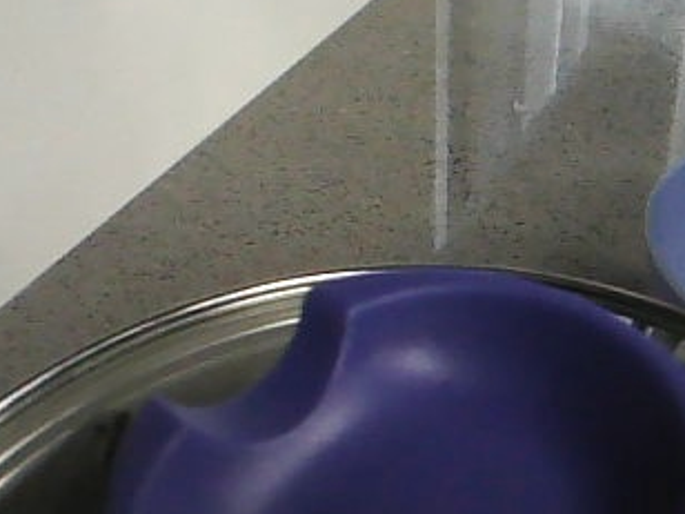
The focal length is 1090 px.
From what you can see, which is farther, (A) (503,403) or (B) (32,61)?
(B) (32,61)

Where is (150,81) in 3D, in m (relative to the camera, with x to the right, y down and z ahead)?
(-0.085, -0.078, 0.488)

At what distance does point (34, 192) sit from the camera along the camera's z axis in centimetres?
43.8

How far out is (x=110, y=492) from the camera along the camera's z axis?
4.34 inches

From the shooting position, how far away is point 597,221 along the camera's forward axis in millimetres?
471

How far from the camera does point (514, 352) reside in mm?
121

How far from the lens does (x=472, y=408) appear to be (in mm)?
120

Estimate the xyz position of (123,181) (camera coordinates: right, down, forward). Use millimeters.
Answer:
(-96, -34, 489)

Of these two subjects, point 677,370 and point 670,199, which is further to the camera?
point 670,199

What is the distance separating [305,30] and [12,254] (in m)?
0.24

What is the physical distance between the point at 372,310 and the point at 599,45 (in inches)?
20.43

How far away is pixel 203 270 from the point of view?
450 mm

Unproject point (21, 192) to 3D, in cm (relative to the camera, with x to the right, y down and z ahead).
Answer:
(-12.3, -2.5, 43.1)

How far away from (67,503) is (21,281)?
35.3 centimetres

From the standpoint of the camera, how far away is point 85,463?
0.363ft

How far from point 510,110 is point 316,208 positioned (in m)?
0.13

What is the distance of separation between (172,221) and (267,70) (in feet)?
0.44

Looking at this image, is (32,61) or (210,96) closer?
(32,61)

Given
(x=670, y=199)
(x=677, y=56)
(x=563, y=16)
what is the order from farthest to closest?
(x=563, y=16), (x=677, y=56), (x=670, y=199)

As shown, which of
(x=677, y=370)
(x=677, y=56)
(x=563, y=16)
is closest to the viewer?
(x=677, y=370)

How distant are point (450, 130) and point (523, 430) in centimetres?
42.9

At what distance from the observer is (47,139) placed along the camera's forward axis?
0.44 m

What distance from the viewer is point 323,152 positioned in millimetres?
523
